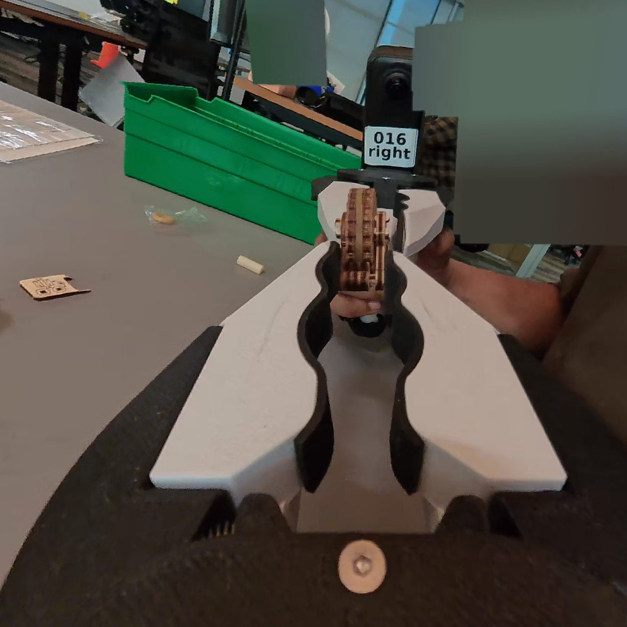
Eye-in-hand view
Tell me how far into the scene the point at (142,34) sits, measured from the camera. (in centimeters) 304.9 centimetres.
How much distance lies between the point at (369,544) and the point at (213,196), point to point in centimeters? 50.4 centimetres.
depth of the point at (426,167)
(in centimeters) 166.8 centimetres.
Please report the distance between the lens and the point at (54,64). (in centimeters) 262.5 centimetres.
